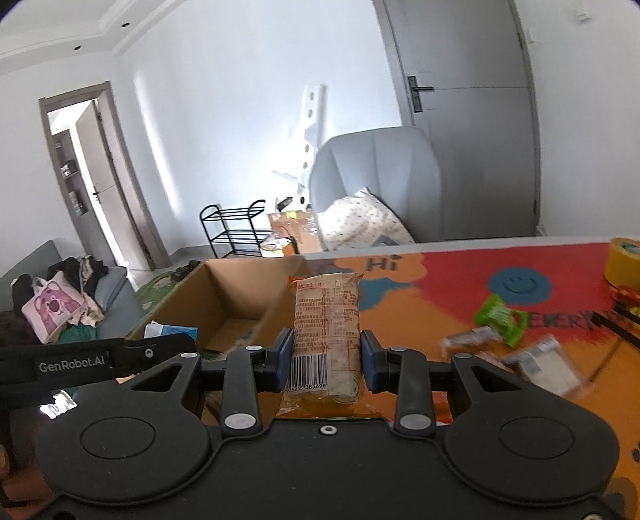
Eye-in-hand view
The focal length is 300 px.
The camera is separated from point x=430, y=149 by 34 inches.
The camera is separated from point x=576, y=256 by 14 inches.
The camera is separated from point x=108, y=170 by 90 inches.
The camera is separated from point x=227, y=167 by 86 inches.
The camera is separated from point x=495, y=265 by 16 inches.
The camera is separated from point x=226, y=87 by 72 inches.
